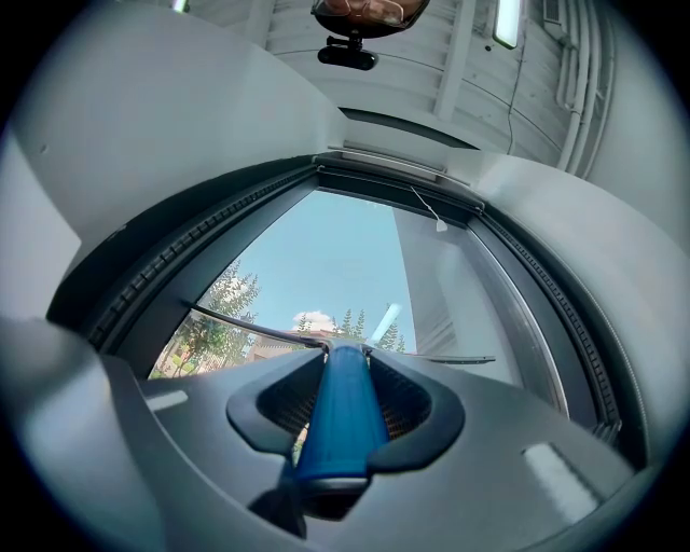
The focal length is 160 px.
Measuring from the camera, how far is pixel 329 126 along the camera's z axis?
609 millimetres

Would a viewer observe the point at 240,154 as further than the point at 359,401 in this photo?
Yes

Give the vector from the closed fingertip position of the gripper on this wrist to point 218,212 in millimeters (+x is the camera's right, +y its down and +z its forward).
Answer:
(-177, -134, 78)

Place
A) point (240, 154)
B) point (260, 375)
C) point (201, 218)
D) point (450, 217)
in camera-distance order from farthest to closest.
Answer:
point (450, 217) > point (240, 154) > point (201, 218) > point (260, 375)

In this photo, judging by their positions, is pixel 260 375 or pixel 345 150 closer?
pixel 260 375

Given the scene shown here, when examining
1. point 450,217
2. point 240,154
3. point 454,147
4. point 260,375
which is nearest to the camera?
point 260,375

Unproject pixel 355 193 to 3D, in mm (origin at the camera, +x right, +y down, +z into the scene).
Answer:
(23, -300, 595)

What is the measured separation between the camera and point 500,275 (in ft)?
1.283

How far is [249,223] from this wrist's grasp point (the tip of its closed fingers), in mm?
261

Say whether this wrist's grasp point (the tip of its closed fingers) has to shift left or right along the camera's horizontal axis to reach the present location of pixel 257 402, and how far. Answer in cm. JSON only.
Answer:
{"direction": "left", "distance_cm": 2.5}

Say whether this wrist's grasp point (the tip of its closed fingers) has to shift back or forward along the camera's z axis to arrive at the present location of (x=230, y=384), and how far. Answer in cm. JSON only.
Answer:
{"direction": "back", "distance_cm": 6.0}

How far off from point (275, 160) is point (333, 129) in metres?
0.584

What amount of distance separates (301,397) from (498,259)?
60.9cm

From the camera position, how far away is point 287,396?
6.0cm

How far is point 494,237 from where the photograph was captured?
1.431 ft

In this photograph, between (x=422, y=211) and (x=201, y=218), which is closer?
(x=201, y=218)

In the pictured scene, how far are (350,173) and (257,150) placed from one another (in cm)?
34.1

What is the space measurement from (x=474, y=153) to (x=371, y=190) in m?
0.706

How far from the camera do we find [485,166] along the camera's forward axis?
1.854 ft

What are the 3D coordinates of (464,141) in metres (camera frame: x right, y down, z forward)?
(0.909, -1.024, 0.921)

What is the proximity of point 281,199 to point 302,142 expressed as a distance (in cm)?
26.4

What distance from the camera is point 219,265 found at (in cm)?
20.2

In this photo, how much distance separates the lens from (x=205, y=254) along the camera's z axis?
0.563ft

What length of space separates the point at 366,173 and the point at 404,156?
2.523 ft

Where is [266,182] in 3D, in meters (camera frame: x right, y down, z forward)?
(-0.173, -0.185, 0.296)

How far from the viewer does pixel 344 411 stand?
2.38 inches

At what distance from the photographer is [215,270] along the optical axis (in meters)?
0.195
